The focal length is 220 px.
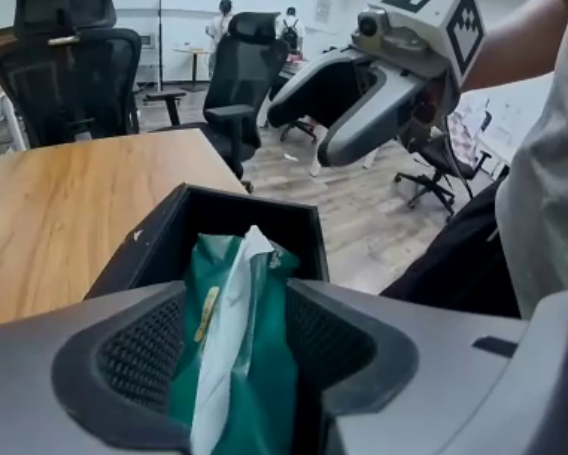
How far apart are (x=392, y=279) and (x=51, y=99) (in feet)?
6.014

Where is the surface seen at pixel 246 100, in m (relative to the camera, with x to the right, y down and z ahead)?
(-0.177, -0.660, 1.038)

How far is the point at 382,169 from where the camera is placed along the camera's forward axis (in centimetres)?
236.3

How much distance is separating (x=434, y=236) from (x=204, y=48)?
4.356m

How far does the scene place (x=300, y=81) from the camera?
0.609ft

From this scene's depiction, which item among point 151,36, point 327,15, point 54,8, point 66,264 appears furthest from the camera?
point 327,15

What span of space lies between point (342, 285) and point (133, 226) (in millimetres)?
1141

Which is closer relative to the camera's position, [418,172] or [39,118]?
[39,118]

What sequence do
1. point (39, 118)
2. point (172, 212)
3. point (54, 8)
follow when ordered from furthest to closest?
point (39, 118) > point (54, 8) > point (172, 212)

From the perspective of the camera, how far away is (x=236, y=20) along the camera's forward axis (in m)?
0.896

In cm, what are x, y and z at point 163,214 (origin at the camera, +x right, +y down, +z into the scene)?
(-9.6, -0.7, 16.4)

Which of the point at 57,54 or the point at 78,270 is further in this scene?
the point at 57,54

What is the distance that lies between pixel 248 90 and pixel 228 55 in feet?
0.963

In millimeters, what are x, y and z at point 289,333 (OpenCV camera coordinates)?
(4, 50, 108)

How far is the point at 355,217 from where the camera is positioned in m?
1.677

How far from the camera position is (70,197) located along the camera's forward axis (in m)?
0.248

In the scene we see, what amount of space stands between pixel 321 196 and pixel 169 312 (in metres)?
1.733

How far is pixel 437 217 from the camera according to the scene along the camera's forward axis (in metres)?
1.929

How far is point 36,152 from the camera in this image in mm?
286

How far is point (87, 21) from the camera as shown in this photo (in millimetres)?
315

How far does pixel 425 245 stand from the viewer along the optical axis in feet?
5.362

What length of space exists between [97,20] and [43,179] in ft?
1.918

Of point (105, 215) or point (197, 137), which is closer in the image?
point (105, 215)
